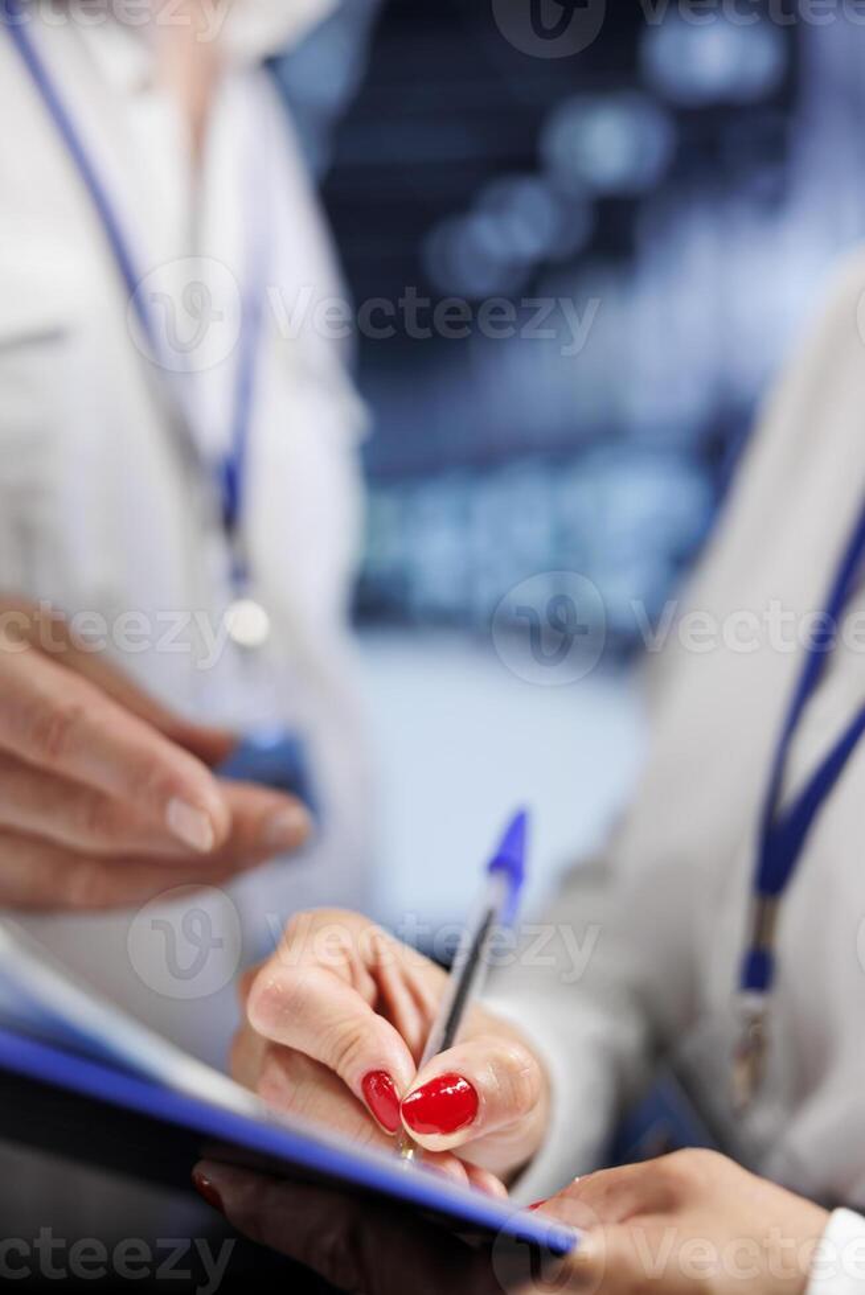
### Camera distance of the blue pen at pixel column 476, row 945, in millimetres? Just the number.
492

